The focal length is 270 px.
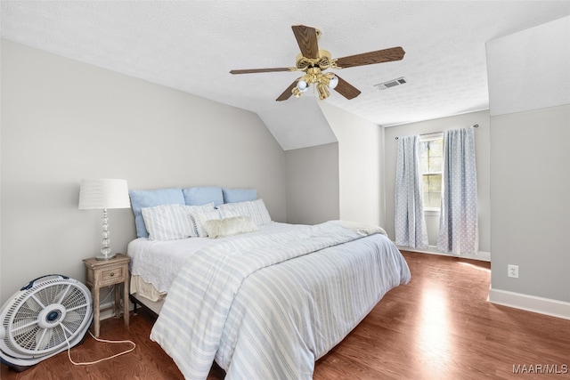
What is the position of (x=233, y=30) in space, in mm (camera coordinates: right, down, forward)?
(-385, -1197, 2012)

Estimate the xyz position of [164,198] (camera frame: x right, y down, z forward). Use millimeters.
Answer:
(-1293, 86, 2869)

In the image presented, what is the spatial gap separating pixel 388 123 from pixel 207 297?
178 inches

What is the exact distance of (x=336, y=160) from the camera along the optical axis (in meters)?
4.05

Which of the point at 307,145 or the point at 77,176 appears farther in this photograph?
the point at 307,145

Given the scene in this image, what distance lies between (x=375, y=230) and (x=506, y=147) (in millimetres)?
1498

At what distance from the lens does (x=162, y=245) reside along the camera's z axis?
7.84 ft

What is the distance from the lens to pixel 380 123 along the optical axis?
493 centimetres

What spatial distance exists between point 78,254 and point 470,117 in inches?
216

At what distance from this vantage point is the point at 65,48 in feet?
7.47

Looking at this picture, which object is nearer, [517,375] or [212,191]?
[517,375]

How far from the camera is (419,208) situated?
473 cm

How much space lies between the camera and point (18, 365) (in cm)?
180

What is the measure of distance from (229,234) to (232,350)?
1.35m

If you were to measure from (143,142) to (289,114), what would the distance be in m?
1.98

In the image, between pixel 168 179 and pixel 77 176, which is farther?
pixel 168 179

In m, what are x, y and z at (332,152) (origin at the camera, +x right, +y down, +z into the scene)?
(0.73, -0.57, 4.08)

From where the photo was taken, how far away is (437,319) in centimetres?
238

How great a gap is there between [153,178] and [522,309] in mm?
3954

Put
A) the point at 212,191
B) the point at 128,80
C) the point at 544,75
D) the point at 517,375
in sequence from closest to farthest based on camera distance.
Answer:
the point at 517,375, the point at 544,75, the point at 128,80, the point at 212,191

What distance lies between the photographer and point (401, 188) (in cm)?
492

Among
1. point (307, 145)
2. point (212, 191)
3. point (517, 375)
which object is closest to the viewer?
point (517, 375)

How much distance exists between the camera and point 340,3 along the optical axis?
1.74m
